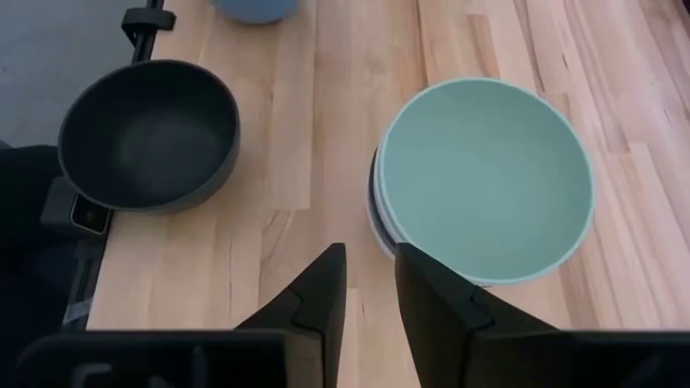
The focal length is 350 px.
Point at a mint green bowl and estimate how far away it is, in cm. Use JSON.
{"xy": [487, 184], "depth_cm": 28.3}
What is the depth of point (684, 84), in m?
0.441
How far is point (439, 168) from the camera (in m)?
0.280
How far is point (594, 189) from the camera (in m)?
0.237
